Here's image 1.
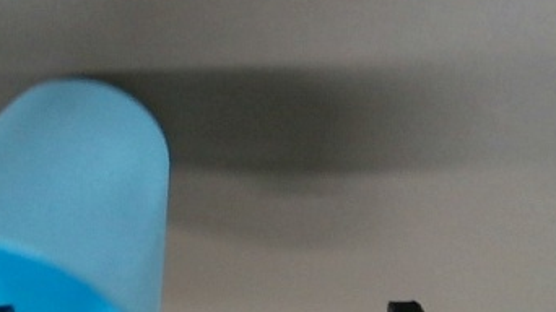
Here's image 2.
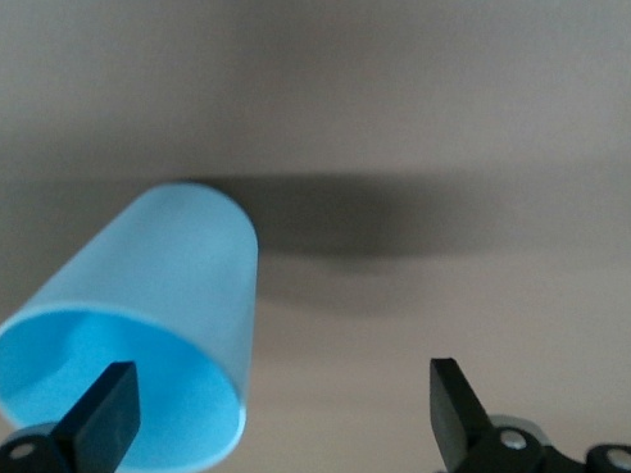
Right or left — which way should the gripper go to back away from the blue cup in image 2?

right

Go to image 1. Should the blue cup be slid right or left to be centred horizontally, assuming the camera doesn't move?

right

